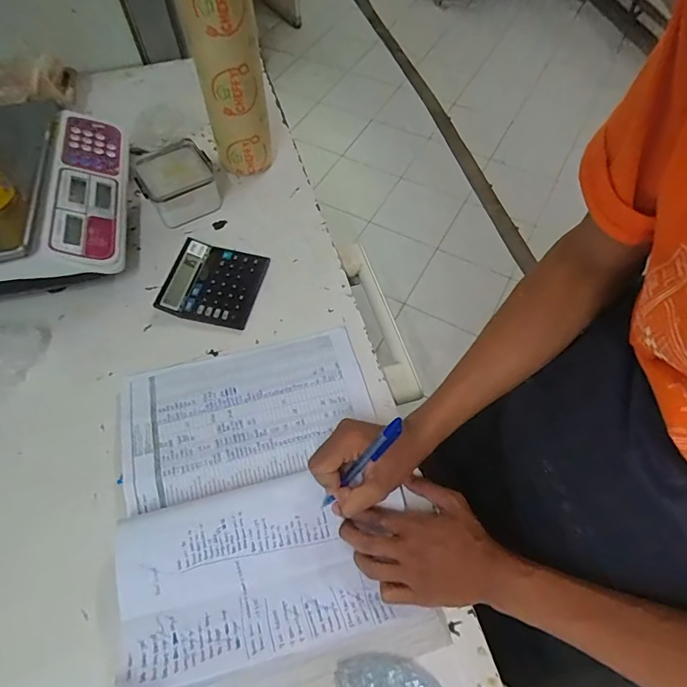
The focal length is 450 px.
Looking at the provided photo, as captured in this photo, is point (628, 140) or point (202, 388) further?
point (202, 388)

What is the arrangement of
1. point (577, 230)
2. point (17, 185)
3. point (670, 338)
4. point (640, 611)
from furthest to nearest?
point (17, 185), point (577, 230), point (640, 611), point (670, 338)

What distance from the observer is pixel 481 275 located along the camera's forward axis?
67.58 inches

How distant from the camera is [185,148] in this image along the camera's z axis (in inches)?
28.18

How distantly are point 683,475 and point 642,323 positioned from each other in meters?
0.12

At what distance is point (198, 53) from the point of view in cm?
60.2

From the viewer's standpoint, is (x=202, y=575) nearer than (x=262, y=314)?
Yes

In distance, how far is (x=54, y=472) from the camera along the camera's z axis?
524 millimetres

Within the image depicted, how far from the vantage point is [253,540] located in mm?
471

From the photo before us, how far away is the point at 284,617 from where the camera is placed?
442 mm

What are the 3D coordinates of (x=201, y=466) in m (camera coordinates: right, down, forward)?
(-0.161, 0.140, 0.517)

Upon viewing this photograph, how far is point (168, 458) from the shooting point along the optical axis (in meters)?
0.52

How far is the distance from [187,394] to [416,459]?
0.29 meters

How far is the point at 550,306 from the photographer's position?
433 mm

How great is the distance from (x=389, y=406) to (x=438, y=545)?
17.4 centimetres

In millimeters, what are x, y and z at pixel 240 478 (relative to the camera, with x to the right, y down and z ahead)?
(-116, 153, 514)

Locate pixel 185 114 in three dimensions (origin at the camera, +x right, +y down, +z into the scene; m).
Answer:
(-0.274, -0.399, 0.789)

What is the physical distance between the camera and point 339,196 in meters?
1.84

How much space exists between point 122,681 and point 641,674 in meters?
0.42

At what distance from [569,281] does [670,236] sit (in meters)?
0.12

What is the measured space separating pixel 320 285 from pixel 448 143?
1.70m

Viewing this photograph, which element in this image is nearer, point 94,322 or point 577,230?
point 577,230

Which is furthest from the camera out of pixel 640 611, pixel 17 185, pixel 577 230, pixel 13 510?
pixel 17 185
